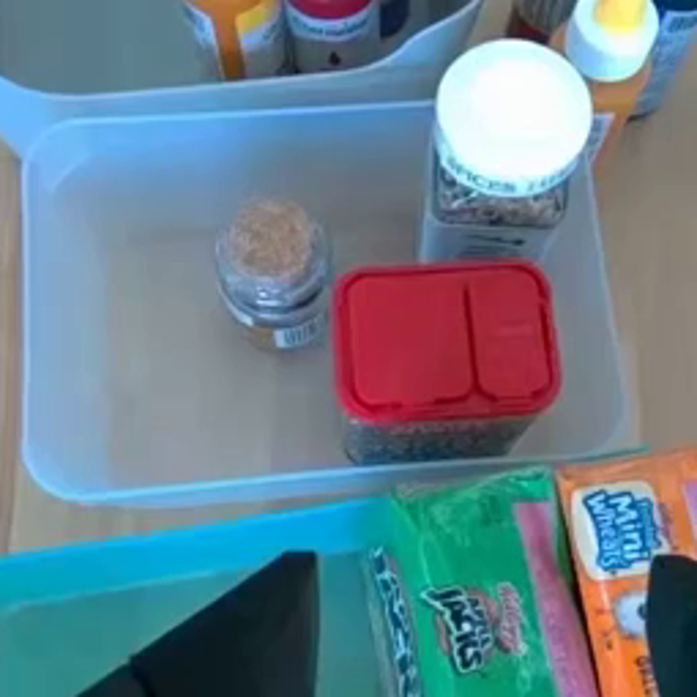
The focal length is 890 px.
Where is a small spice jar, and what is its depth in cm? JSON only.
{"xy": [277, 252], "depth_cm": 28.8}
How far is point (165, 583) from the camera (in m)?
0.320
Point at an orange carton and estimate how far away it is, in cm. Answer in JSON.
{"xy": [646, 507], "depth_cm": 20.8}
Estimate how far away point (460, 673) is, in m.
0.197
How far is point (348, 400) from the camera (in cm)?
25.7
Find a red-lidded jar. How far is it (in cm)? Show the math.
Location: (446, 337)
Edge pixels: (337, 368), (558, 354)
Size in the image = sqrt((558 - 337)^2 + (368 - 354)^2) = 221 px
Real size ≈ 6.5 cm
Depth = focal length * real size / size in the image = 890 * 6.5 / 221 = 26.2 cm
